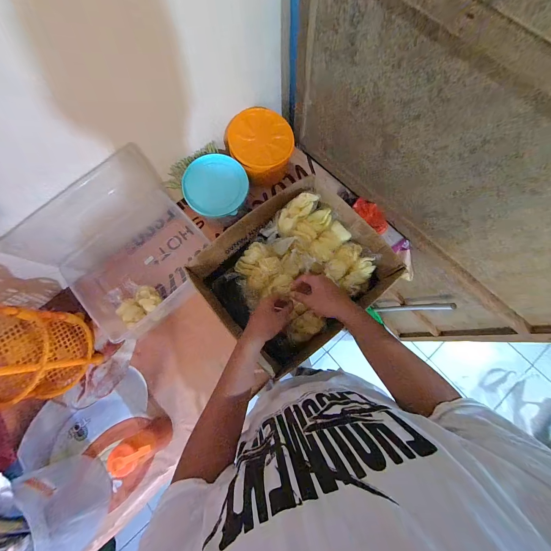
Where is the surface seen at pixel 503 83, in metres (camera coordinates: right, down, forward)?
(0.341, -0.287, 0.380)

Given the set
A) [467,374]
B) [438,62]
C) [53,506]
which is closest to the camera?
[438,62]

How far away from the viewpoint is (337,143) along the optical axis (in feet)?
2.496

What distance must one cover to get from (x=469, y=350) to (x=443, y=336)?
0.654 meters

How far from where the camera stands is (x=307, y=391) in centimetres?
43.3

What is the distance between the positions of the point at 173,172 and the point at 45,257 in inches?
15.74

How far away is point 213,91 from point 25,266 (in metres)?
0.671

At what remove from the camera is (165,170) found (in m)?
0.747

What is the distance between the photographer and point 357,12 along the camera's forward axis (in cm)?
47.9

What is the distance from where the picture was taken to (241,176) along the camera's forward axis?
29.77 inches

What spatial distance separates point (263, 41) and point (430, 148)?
499 millimetres

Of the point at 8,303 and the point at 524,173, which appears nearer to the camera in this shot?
the point at 524,173

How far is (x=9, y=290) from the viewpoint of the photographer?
695 mm

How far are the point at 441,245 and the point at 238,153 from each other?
63.2cm

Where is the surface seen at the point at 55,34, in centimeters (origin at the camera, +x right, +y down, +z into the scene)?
(-39.8, -43.6, 46.1)

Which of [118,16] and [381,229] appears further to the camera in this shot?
[381,229]

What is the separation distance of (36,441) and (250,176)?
0.948 meters

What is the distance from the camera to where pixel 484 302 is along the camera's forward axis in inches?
28.23

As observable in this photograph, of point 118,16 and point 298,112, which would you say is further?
point 298,112

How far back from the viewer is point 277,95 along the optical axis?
2.627ft

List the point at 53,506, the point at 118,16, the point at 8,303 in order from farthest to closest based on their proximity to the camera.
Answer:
1. the point at 8,303
2. the point at 53,506
3. the point at 118,16

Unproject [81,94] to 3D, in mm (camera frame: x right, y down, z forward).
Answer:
(-404, -377, 530)

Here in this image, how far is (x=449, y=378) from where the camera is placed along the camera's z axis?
1446mm
